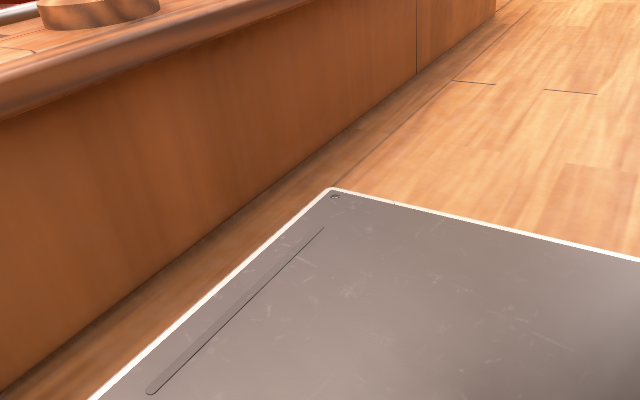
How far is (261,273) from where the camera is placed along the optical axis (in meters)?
0.488

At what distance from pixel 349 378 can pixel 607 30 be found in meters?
2.061

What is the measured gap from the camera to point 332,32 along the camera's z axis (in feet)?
3.968

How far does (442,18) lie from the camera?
1.778 metres

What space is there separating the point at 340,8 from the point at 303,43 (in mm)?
171

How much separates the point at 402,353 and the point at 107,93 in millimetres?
583

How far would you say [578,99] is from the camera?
1.404 meters

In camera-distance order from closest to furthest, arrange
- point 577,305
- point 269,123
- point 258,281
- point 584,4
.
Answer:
point 577,305
point 258,281
point 269,123
point 584,4

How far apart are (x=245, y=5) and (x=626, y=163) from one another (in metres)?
0.853

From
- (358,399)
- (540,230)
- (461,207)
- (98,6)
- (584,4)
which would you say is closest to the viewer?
(358,399)

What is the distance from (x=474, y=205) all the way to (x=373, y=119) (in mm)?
505

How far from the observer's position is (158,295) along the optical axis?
862 mm

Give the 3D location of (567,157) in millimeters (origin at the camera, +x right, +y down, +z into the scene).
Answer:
(553, -95, 1133)

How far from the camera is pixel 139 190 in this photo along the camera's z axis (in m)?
0.828

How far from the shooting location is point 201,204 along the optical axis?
0.957 m

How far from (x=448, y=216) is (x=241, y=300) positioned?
23.6cm

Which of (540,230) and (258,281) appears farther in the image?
(540,230)

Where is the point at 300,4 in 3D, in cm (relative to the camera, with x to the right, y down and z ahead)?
(-3.8, -38.1, 98.7)

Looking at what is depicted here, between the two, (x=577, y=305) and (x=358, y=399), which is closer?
(x=358, y=399)

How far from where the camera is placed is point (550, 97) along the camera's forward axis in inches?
56.52

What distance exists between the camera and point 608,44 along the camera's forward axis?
1796mm

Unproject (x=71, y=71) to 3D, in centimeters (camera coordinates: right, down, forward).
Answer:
(-30.8, -15.9, 62.7)

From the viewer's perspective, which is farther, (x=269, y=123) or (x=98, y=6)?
(x=269, y=123)
